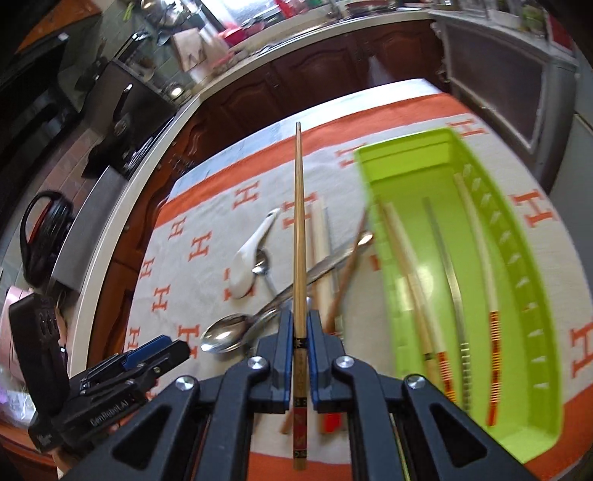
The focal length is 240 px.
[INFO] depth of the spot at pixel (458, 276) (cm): 16.0
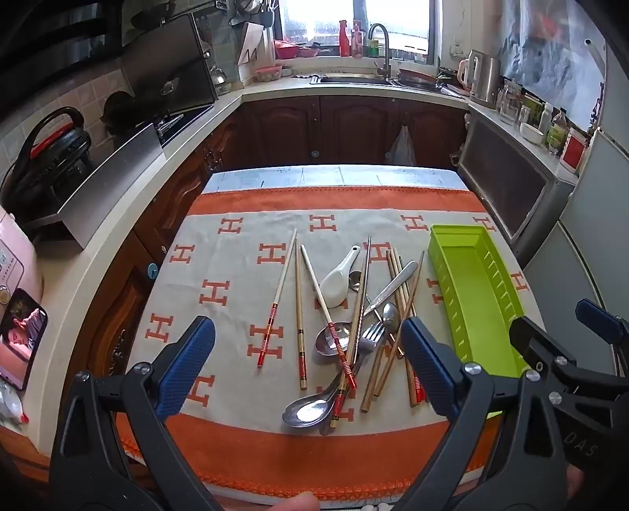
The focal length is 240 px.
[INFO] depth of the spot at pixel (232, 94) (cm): 93.6
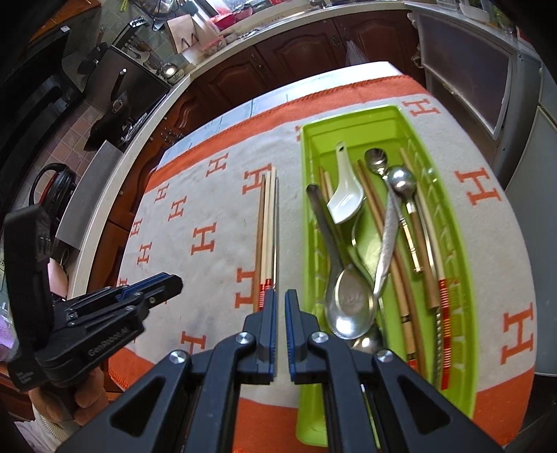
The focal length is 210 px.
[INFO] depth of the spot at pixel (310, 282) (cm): 14.6
